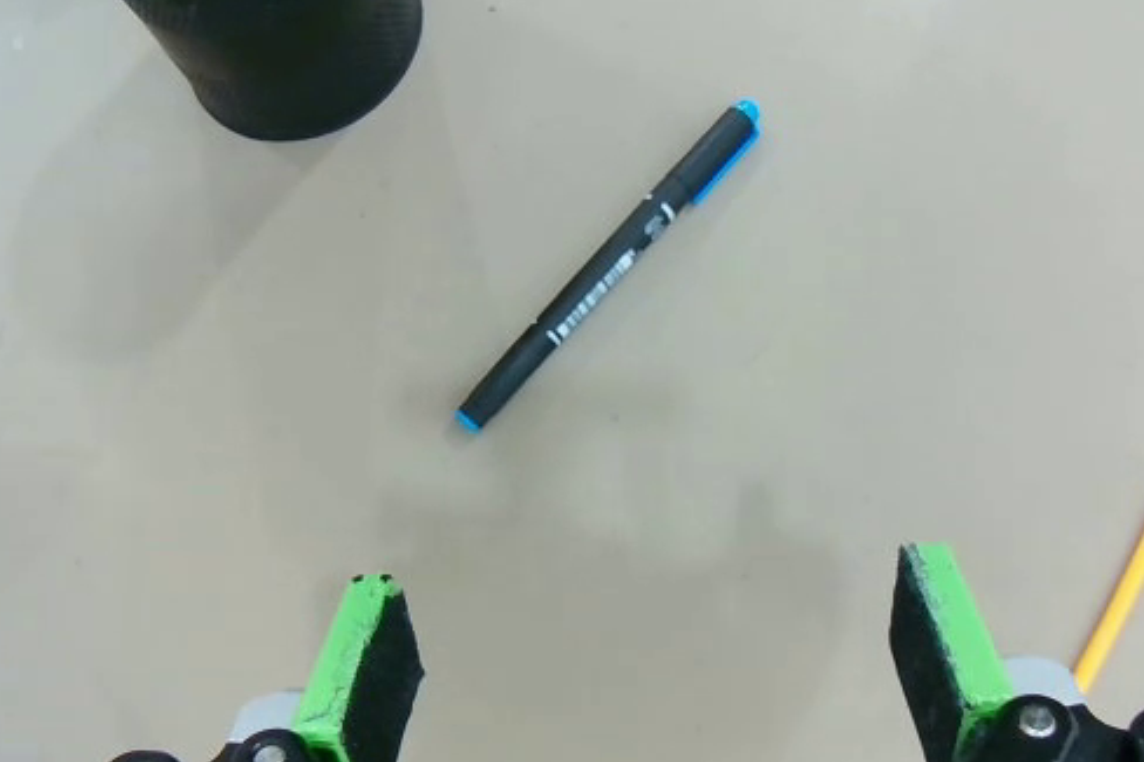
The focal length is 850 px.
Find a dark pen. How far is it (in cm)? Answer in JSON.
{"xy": [727, 139], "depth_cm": 25.2}
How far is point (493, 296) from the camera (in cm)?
24.8
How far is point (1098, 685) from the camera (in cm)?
26.4
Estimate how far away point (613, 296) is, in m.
0.253
